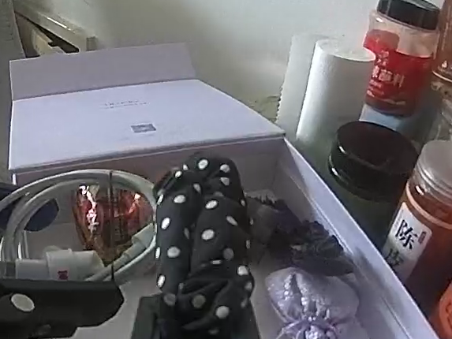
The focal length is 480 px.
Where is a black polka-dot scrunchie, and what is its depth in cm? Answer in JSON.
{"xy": [204, 281], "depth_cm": 11.3}
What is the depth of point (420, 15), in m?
0.405
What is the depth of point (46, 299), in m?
0.140
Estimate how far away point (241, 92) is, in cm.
69.2
